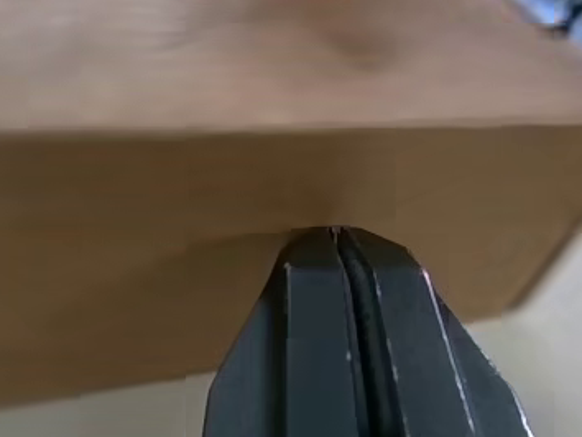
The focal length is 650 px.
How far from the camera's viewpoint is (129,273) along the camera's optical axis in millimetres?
92

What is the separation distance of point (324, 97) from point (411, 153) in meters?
0.01

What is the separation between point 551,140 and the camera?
104 mm

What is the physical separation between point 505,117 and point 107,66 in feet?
0.19

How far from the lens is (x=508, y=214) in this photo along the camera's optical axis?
11.5cm

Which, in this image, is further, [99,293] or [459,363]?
[99,293]

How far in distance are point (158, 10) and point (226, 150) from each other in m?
0.03

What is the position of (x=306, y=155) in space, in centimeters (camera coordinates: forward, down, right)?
(8.7, -0.8, 0.2)

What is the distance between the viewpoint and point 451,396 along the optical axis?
0.202ft

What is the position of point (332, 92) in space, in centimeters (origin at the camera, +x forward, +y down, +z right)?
(9.2, -1.8, 0.6)

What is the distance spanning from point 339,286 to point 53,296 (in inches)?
1.69

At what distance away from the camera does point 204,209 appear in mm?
89

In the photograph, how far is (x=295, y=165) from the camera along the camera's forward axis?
8.8 cm

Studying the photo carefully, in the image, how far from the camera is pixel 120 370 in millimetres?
105

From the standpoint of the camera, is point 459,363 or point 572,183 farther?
point 572,183

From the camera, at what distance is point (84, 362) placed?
4.00 inches

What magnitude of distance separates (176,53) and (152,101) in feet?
0.04

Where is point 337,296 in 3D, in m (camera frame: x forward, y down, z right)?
(0.070, 0.008, 0.005)

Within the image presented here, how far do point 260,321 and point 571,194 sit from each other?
0.244 feet

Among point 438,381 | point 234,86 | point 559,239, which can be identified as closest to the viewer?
point 438,381

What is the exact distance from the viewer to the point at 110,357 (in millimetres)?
102

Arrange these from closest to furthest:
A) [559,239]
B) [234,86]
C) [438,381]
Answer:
[438,381] < [234,86] < [559,239]

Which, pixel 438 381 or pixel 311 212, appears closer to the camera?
pixel 438 381
